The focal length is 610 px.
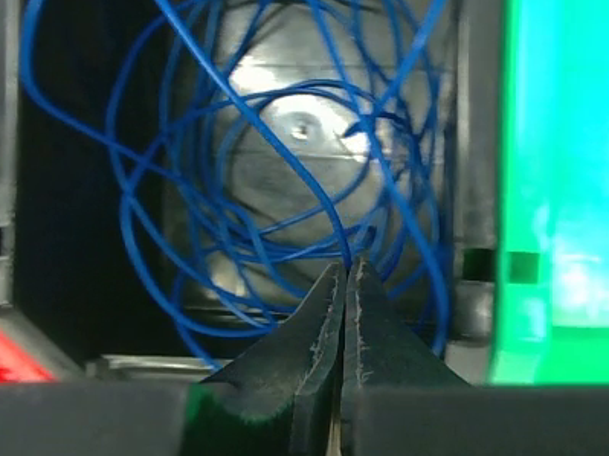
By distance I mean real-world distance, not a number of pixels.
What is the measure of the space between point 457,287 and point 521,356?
20mm

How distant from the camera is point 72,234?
171 mm

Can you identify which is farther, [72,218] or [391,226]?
[391,226]

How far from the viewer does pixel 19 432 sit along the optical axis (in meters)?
0.035

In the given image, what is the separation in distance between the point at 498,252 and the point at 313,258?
0.319 ft

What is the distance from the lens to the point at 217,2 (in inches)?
8.50

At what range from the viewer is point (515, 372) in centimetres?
13.2

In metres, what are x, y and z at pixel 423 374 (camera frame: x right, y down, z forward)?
(0.016, 0.020, 0.081)

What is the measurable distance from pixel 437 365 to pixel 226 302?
141 mm

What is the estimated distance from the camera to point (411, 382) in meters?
0.078

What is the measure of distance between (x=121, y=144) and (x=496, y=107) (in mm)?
120

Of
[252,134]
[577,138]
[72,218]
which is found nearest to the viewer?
[72,218]

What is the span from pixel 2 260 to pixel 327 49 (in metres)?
0.122

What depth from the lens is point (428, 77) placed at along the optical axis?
7.90 inches

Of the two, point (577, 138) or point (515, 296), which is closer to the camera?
point (515, 296)

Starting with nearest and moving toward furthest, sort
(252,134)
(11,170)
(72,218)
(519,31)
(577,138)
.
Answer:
(519,31) < (11,170) < (72,218) < (577,138) < (252,134)

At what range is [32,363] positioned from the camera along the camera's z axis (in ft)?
0.553

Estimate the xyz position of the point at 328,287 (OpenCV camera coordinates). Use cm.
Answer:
(0.5, 1.2, 12.3)

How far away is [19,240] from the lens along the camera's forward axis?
0.152 metres

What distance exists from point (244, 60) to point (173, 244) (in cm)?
7.2

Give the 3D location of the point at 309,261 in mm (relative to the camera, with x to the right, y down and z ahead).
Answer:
(2, 12, 216)

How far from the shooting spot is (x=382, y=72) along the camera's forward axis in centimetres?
20.0
